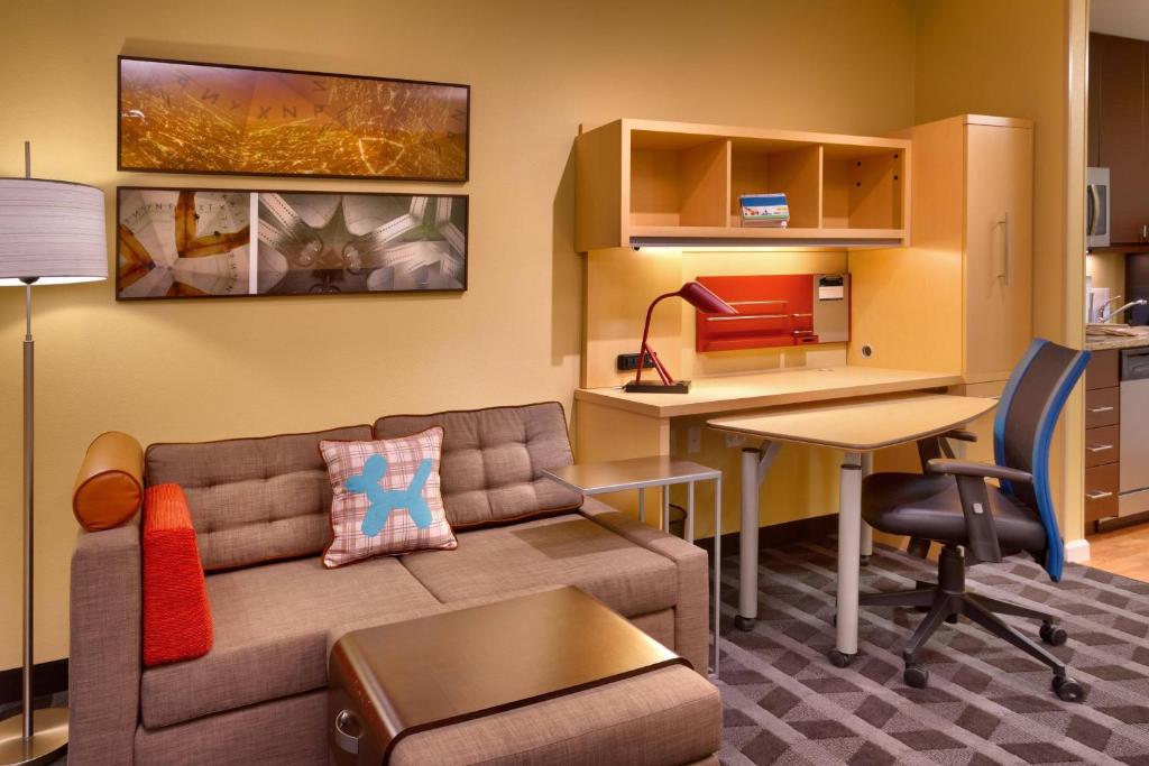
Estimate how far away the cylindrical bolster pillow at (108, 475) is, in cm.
209.4
